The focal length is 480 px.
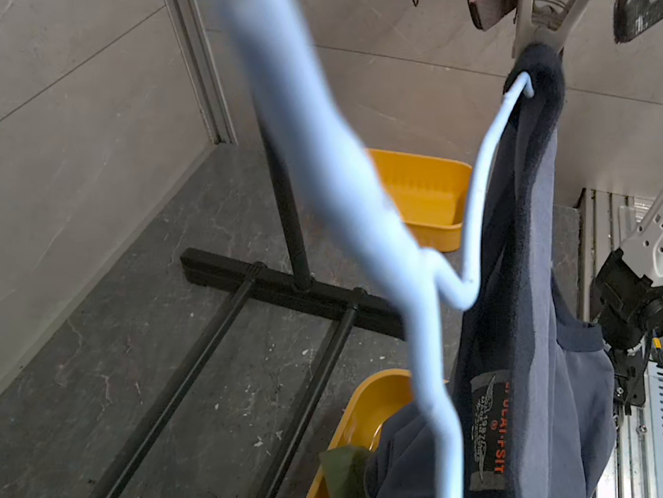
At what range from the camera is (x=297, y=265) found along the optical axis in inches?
26.23

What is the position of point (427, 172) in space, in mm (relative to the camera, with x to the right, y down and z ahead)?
(177, -127, 847)

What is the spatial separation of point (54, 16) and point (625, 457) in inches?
34.99

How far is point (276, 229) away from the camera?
84.0 cm

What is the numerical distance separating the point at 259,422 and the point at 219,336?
13.8 cm

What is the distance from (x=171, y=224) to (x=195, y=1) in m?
0.351

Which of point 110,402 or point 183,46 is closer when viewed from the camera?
point 110,402

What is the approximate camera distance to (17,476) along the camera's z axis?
1.983 feet

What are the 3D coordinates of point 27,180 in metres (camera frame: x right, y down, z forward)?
(-0.372, -0.075, 0.720)

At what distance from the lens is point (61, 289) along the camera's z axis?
778 mm

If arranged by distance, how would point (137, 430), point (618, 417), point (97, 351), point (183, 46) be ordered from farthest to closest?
1. point (183, 46)
2. point (97, 351)
3. point (137, 430)
4. point (618, 417)

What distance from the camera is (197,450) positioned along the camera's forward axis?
590mm

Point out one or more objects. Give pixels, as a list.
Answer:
- white clothespin [542, 31]

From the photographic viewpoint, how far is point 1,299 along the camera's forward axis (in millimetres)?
704

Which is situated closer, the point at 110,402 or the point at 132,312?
the point at 110,402

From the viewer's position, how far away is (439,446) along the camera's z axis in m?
0.068

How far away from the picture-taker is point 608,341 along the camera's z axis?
56.7 cm

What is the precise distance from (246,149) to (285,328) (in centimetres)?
43.4
